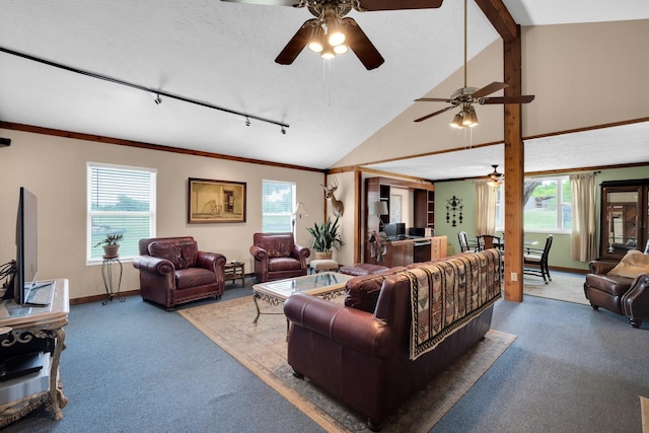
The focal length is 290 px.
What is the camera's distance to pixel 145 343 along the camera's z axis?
9.41 feet

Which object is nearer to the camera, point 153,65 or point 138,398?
point 138,398

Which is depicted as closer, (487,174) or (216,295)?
(216,295)

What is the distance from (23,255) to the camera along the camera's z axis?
1746 mm

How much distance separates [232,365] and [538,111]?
15.4ft

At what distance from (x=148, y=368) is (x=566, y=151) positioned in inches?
249

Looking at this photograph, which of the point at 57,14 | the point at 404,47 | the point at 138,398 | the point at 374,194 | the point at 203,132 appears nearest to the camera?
the point at 138,398

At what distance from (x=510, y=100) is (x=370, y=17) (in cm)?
181

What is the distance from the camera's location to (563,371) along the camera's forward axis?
2.38 metres

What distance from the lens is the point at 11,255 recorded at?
3.66 meters

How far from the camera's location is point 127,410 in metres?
1.90

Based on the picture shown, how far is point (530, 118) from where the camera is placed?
13.0 ft

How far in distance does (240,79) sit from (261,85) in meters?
0.29

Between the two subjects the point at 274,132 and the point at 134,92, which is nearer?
the point at 134,92

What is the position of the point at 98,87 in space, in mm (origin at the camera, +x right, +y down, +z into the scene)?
(-2566, -1465, 3352)

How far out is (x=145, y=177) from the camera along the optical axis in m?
4.74

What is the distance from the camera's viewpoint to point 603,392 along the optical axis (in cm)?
209

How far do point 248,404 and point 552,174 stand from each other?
25.4ft

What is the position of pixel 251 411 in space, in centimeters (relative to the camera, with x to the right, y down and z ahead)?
(-46, 124, 188)

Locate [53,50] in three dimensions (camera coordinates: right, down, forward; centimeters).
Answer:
(-259, -159, 281)

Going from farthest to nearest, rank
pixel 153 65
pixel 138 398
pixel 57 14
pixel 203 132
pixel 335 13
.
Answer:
pixel 203 132 → pixel 153 65 → pixel 57 14 → pixel 138 398 → pixel 335 13

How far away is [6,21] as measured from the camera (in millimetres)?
2475

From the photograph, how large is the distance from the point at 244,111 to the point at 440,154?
3.29m
